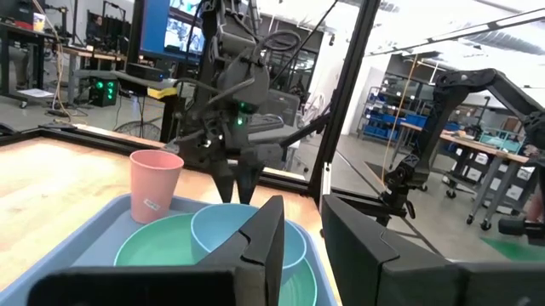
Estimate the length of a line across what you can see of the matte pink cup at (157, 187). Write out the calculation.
Actual span ≈ 6.6 cm
Edges: (130, 187), (174, 187)
Span in pixels = 174 - 130 = 44 px
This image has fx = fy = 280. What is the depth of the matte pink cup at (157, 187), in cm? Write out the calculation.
Distance from the camera = focal length · actual span / span in pixels = 280 · 6.6 / 44 = 42.0 cm
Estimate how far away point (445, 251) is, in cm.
295.3
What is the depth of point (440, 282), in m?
0.041
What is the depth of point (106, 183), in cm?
55.6
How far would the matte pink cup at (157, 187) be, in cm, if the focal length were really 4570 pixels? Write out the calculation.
Distance from the camera = focal length · actual span / span in pixels = 4570 · 6.6 / 44 = 685.5 cm
